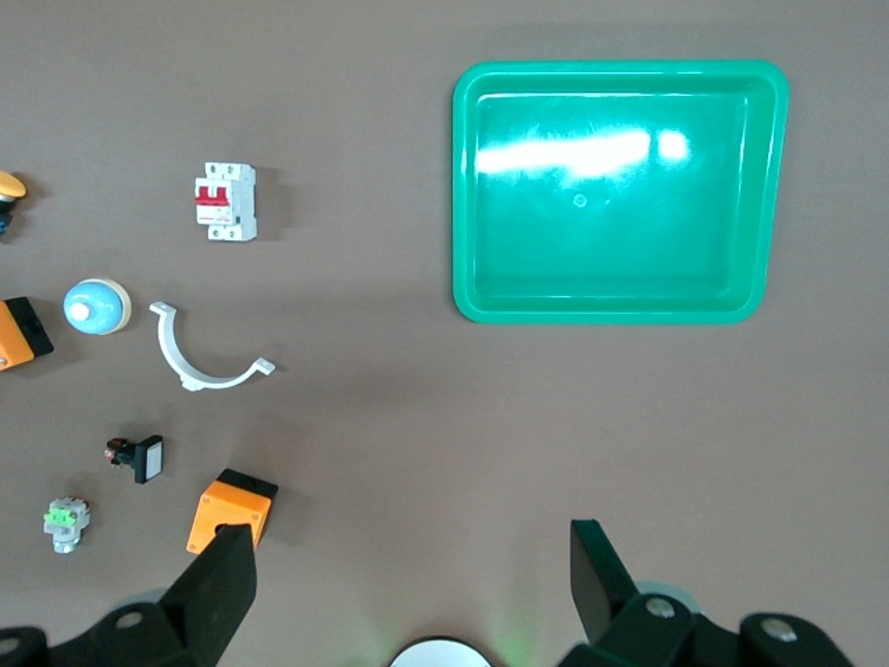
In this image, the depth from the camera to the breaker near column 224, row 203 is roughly 0.525 metres.
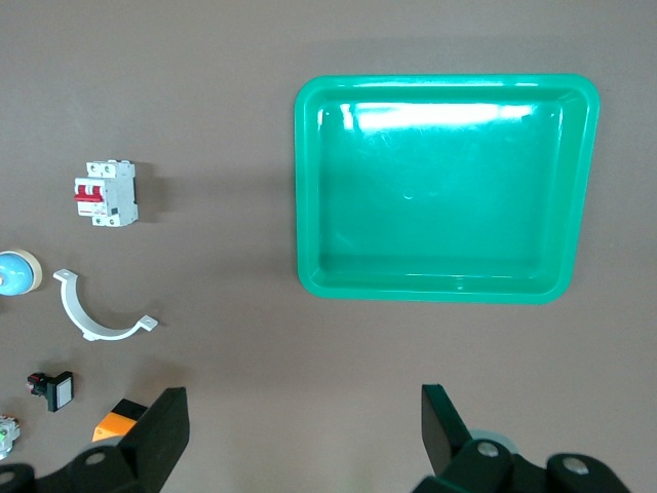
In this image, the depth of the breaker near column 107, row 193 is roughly 0.461 metres.
